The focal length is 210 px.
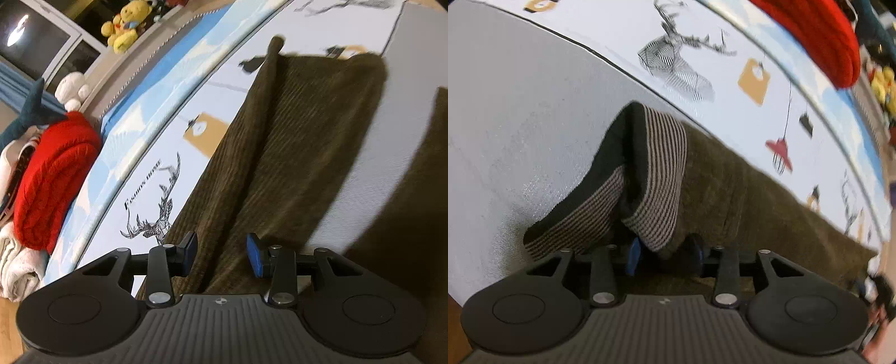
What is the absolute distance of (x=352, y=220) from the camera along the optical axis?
0.512ft

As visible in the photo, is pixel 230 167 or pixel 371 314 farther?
pixel 230 167

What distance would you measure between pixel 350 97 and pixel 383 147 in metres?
0.07

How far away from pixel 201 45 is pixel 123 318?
0.73 m

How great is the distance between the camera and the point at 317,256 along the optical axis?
0.08 metres

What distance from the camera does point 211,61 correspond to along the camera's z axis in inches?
17.35

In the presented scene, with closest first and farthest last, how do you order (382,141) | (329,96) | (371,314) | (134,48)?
(371,314), (382,141), (329,96), (134,48)

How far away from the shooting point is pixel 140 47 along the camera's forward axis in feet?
2.90

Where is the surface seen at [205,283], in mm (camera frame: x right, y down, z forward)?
(-17, 89, 183)

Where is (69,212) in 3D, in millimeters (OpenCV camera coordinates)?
(-596, 92, 649)

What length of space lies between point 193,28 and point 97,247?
0.98 meters

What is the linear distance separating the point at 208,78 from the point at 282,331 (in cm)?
47.4

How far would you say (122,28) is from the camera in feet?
2.73

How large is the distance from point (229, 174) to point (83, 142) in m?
0.64

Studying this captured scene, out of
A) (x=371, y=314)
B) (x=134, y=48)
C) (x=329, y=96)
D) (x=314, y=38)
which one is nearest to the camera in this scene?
(x=371, y=314)

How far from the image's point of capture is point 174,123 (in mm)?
417

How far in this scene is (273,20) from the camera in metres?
0.38

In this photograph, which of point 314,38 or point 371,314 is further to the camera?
point 314,38

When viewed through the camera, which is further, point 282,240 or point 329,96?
point 329,96

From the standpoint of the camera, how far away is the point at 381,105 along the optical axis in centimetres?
17.1

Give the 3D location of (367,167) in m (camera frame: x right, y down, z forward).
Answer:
(0.138, -0.020, 0.163)

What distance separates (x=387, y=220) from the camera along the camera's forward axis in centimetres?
13.2

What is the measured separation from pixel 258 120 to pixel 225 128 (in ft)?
0.26
